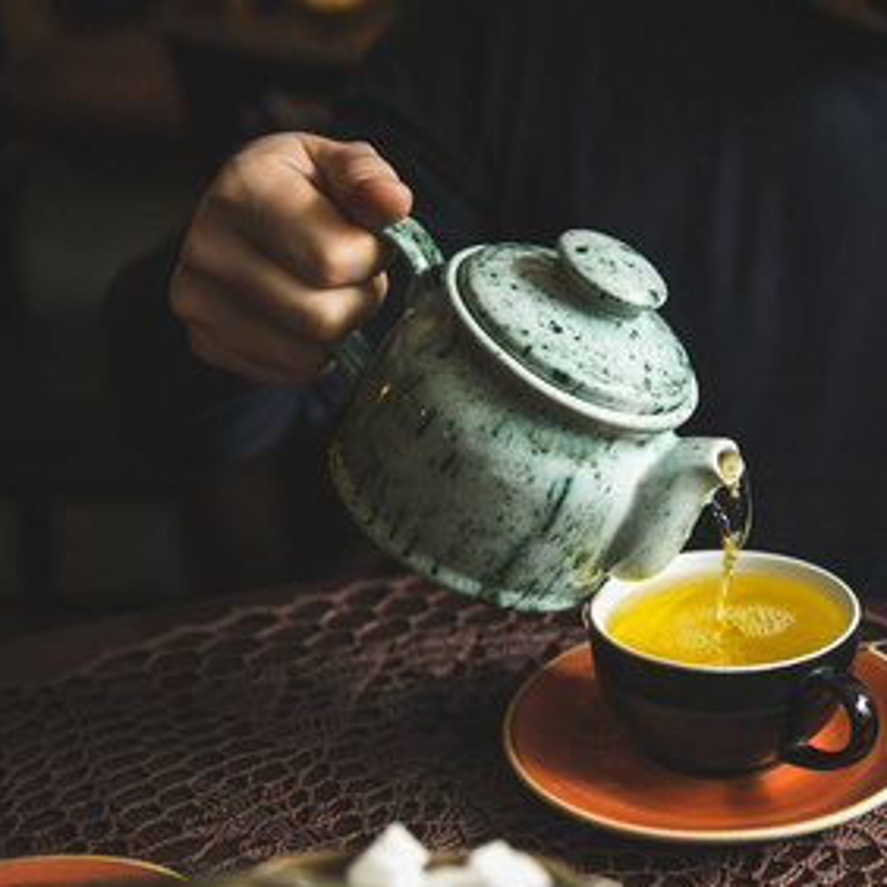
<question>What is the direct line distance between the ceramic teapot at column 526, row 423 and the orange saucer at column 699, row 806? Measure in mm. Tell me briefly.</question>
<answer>Around 155 millimetres.</answer>
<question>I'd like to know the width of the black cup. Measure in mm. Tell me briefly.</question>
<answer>About 101 millimetres.</answer>
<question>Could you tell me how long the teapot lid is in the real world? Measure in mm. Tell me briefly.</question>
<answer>86 millimetres or so.</answer>
